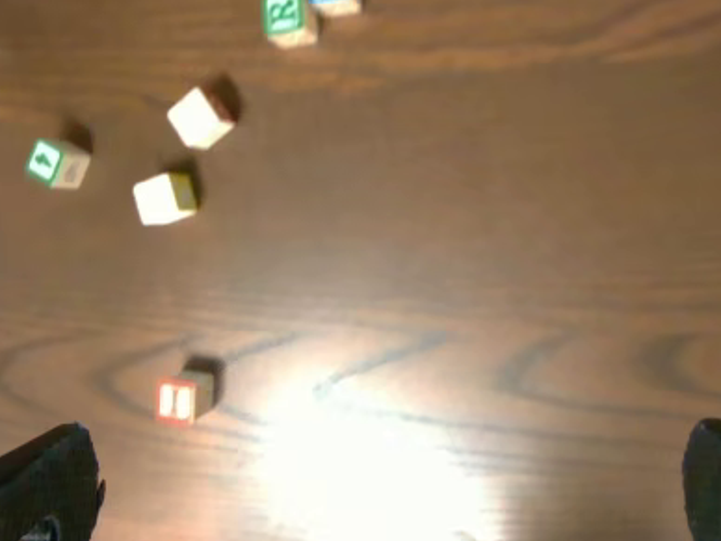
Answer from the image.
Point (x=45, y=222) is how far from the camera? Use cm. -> 51.4 centimeters
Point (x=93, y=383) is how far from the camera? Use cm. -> 51.3 centimeters
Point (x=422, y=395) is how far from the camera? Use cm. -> 43.6 centimeters
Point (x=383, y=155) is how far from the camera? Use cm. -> 42.9 centimeters
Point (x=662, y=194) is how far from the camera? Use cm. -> 38.0 centimeters
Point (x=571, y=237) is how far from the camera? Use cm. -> 39.8 centimeters
